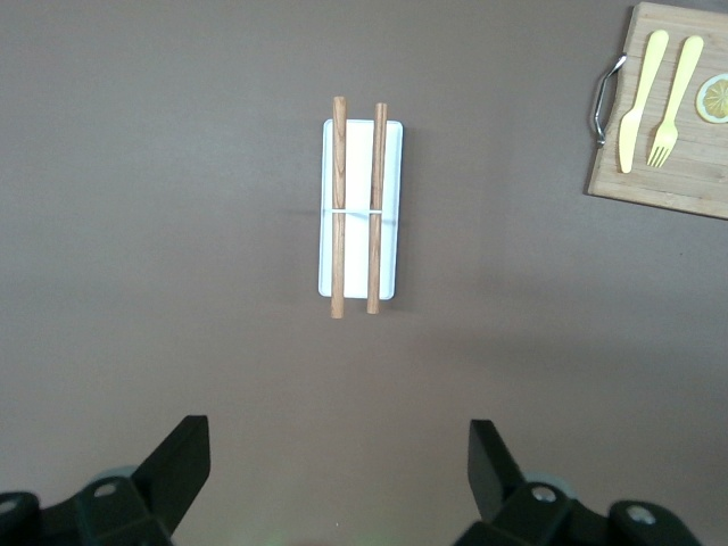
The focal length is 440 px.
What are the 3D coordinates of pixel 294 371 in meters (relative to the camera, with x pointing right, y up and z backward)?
(-0.108, -0.138, -0.649)

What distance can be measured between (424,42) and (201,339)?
1.700 feet

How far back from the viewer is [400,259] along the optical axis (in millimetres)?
619

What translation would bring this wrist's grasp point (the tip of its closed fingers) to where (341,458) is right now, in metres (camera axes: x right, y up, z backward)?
(-0.029, -0.212, -0.500)

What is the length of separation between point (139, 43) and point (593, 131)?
0.623 meters

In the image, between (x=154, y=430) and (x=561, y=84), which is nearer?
(x=561, y=84)

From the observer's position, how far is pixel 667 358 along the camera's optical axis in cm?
61.9

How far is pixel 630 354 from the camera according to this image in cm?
62.1

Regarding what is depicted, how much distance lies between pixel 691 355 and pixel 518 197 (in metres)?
0.334

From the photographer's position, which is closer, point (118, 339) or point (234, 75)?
point (234, 75)

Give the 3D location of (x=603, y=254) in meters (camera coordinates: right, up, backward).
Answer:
(0.325, 0.033, -0.604)

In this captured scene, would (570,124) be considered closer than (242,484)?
Yes

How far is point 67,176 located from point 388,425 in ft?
1.927

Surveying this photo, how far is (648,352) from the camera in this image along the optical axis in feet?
2.031

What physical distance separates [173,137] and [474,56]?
0.424 meters

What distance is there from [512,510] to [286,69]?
0.610 m

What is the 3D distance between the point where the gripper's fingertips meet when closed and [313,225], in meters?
0.478

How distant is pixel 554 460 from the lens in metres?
0.648

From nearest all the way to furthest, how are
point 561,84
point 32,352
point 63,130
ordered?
1. point 561,84
2. point 63,130
3. point 32,352

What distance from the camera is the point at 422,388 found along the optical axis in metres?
0.643

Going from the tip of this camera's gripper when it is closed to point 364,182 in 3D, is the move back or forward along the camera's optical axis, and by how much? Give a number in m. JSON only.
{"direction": "forward", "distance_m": 0.429}

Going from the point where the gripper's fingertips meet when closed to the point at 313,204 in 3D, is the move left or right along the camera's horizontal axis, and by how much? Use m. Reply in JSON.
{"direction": "left", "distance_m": 0.065}

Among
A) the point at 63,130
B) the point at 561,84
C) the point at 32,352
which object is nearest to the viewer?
the point at 561,84

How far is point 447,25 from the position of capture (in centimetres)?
57.3

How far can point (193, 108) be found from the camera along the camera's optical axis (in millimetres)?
604

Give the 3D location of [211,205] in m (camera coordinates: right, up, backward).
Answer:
(-0.221, 0.102, -0.621)

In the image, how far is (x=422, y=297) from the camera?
62.5cm
